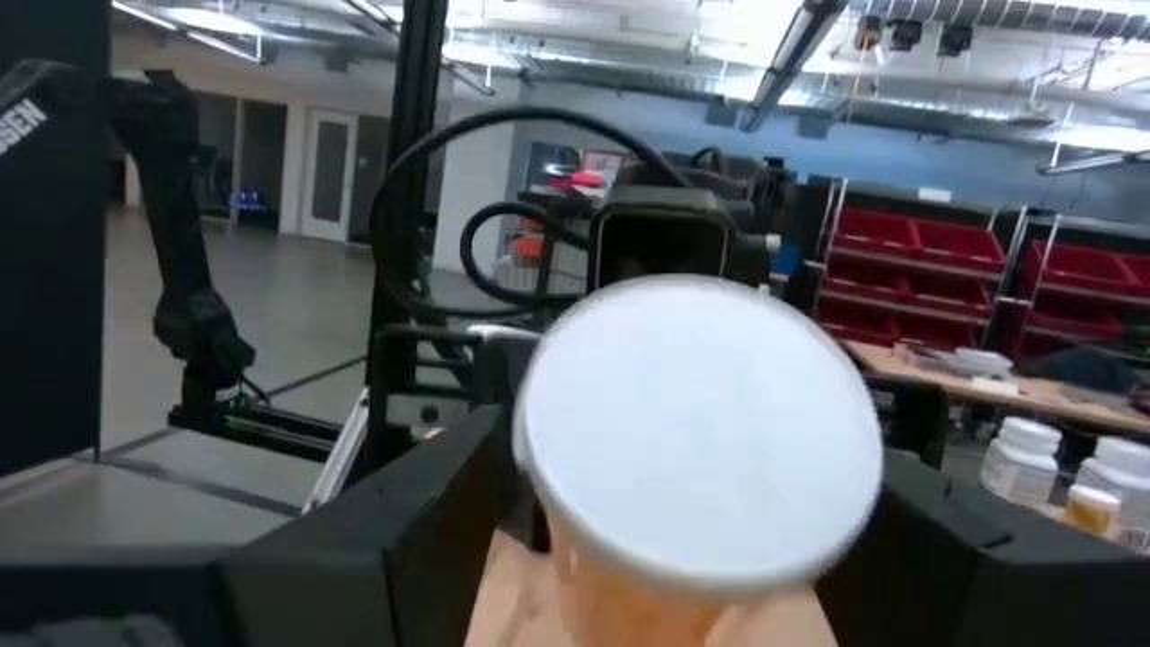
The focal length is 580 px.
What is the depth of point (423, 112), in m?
0.611
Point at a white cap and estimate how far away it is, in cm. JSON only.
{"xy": [696, 419], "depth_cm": 7.1}
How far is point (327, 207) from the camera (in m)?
5.190
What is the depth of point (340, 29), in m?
4.861
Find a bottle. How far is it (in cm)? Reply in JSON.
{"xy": [1019, 466], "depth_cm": 46.5}
